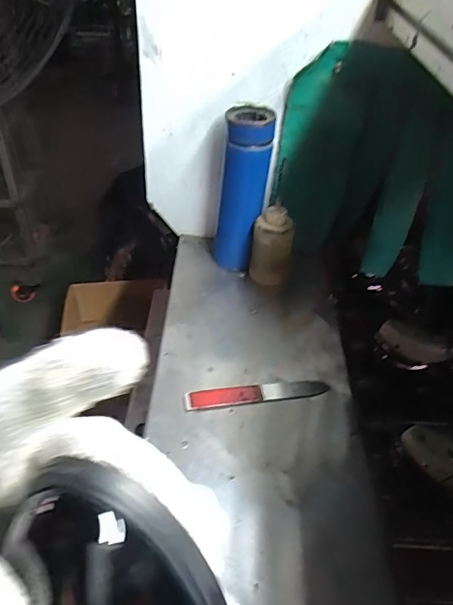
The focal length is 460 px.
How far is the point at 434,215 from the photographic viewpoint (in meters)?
0.620

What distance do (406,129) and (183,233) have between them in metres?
0.359

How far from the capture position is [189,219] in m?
0.732

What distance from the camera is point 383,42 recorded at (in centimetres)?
55.3

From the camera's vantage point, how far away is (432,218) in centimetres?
62.1

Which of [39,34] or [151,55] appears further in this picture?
[39,34]

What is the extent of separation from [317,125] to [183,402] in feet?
1.345

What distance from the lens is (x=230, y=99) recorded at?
0.603m

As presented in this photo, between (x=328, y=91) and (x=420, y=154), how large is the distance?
0.148 m

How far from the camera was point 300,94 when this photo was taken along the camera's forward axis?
0.593m

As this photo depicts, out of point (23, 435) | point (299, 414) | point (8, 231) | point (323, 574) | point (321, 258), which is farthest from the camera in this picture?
point (8, 231)

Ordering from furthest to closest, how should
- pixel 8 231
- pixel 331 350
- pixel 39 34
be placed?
pixel 8 231
pixel 39 34
pixel 331 350

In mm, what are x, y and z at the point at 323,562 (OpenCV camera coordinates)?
(85, 226, 398)

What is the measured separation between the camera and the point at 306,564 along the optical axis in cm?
39.6

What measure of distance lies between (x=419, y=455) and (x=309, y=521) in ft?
0.409

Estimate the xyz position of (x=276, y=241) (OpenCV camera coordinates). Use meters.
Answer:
(0.067, -0.081, 0.615)

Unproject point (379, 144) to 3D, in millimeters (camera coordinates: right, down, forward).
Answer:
(209, -216, 623)

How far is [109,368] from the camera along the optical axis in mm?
150

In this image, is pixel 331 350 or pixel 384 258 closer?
pixel 331 350

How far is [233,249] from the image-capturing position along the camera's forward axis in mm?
688

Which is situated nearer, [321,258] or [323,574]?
[323,574]

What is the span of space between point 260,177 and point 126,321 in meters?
0.732

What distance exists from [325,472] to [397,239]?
354 mm
